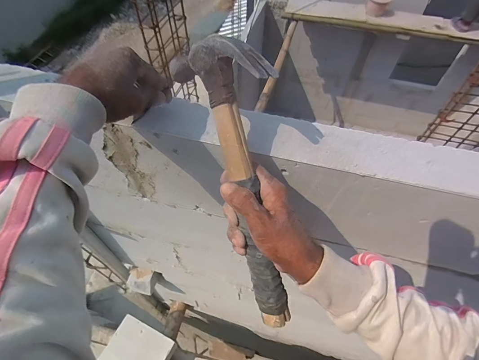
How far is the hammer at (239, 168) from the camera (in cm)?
31.6
